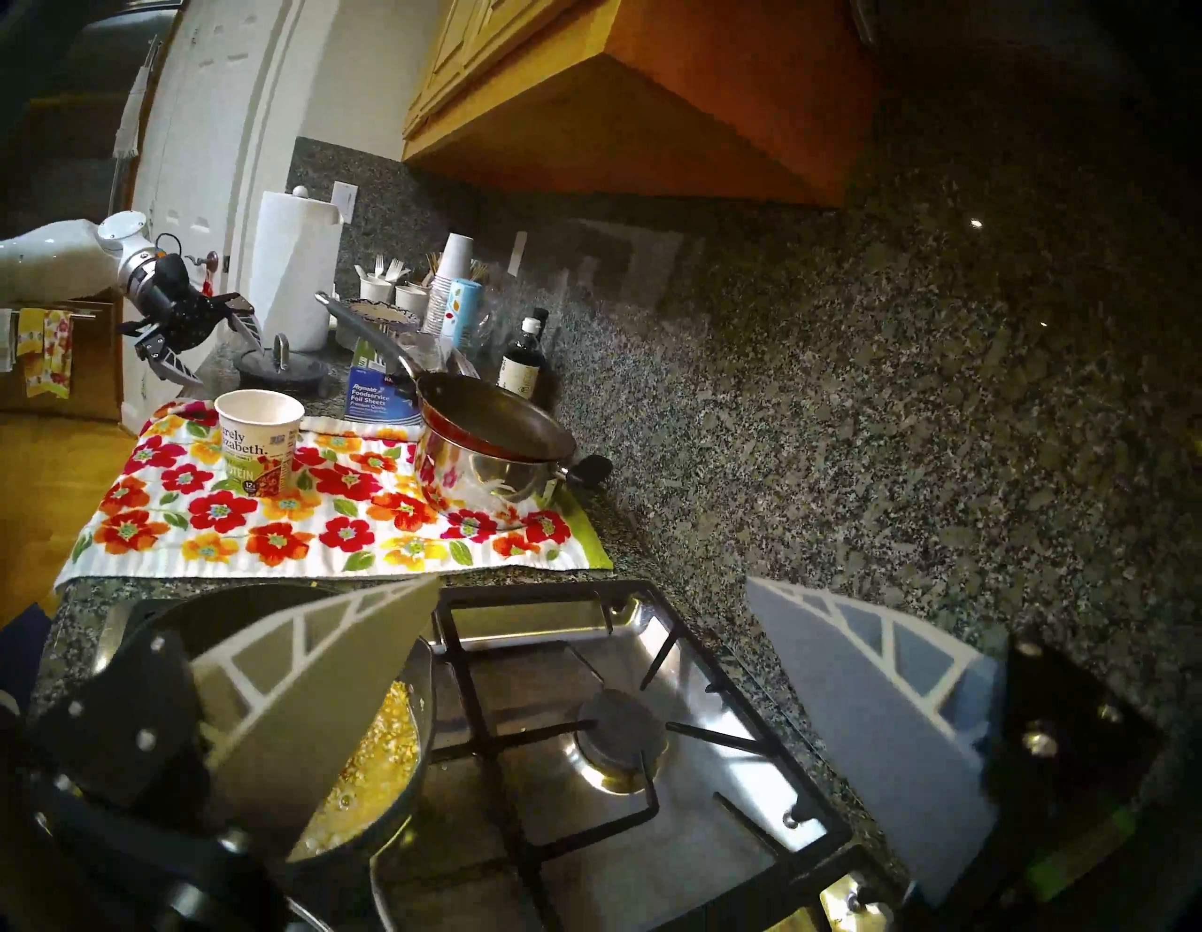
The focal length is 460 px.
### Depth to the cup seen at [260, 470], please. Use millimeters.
446 mm

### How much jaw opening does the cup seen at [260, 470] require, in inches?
2.9 in

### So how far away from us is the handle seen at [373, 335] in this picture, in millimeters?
564 mm

